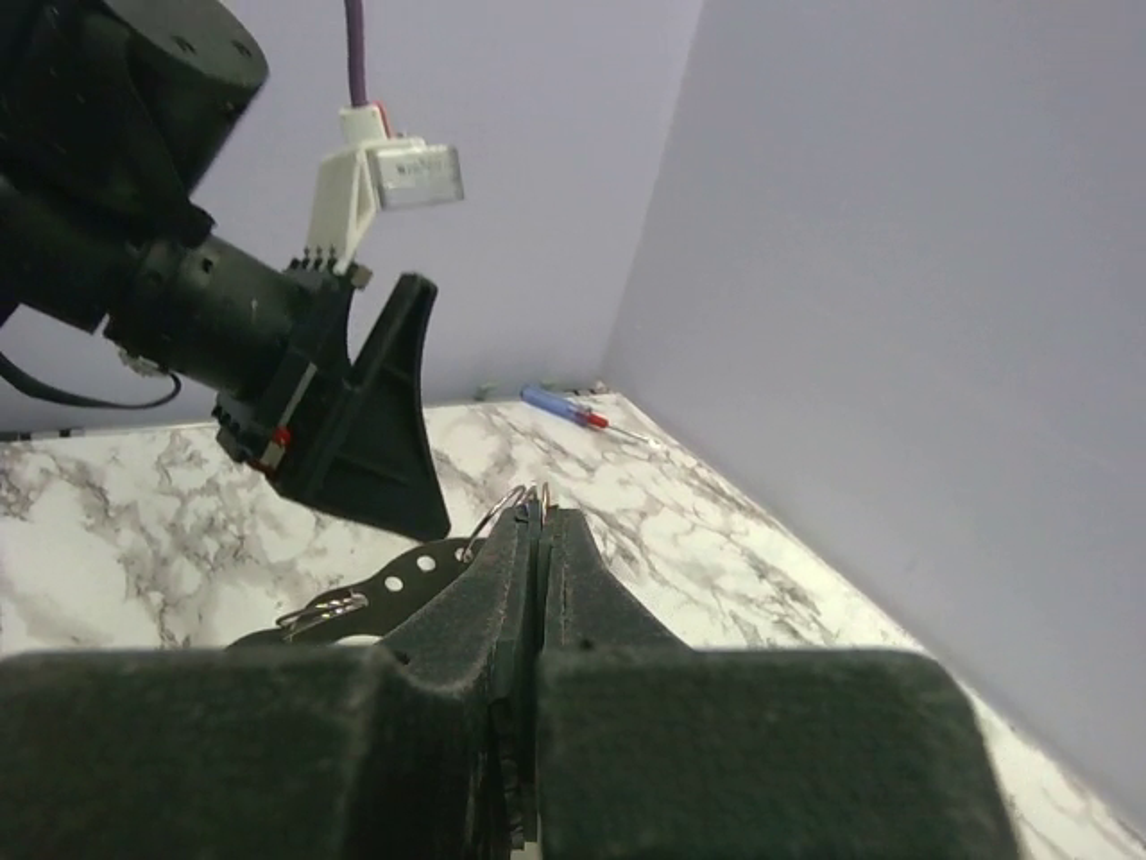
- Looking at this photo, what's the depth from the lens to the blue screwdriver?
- 91.1cm.
